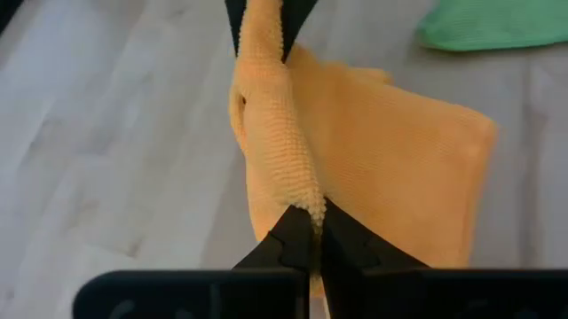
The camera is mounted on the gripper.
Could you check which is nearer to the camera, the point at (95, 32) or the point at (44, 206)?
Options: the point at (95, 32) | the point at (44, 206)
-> the point at (44, 206)
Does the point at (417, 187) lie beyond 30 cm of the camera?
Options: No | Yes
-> No
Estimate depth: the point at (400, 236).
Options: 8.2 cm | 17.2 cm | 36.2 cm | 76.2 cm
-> 17.2 cm
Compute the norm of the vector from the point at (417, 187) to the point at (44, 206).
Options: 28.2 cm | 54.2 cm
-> 28.2 cm
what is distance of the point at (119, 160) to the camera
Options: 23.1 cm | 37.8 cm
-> 23.1 cm
